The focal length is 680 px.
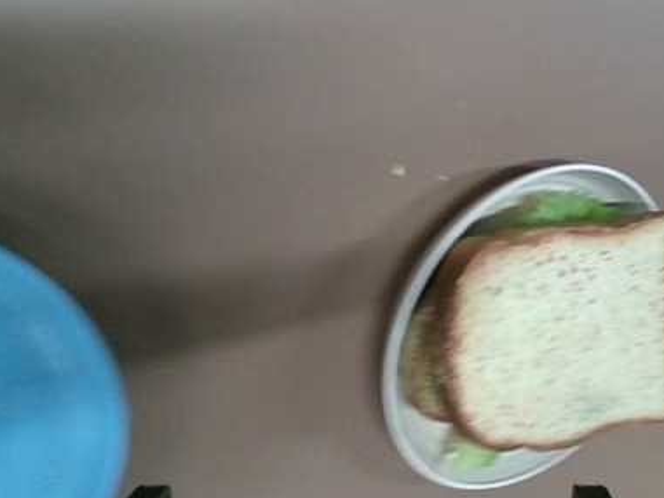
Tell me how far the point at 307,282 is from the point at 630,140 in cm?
21.4

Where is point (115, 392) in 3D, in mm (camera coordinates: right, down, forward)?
(-86, 58, 286)

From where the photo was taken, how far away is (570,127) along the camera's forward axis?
364mm

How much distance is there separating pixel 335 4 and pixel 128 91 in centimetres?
9.2

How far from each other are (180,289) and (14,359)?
67 millimetres

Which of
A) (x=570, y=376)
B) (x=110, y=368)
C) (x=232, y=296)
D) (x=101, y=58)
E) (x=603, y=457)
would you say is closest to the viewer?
(x=101, y=58)

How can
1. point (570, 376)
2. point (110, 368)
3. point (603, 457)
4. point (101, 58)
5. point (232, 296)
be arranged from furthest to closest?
point (603, 457) → point (570, 376) → point (232, 296) → point (110, 368) → point (101, 58)

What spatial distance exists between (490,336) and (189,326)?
139 millimetres

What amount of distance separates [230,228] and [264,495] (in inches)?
5.88

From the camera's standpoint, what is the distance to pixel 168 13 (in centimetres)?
26.3

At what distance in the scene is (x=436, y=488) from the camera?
41.4 centimetres

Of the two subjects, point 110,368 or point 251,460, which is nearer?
point 110,368

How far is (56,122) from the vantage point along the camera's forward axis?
0.856 feet

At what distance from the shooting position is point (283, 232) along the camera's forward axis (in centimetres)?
31.4

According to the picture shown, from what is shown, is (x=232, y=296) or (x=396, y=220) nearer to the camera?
(x=232, y=296)

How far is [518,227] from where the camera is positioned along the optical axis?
1.169ft

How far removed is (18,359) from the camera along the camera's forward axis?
0.902 feet

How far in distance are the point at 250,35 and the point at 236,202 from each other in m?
0.070

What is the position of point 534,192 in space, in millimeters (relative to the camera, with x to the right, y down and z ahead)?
(109, -31, 355)

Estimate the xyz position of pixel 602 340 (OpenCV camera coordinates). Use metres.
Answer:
(0.143, 0.048, 0.343)

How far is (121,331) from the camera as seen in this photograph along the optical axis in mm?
298

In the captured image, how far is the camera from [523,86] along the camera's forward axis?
0.341m

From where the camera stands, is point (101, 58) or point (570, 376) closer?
point (101, 58)
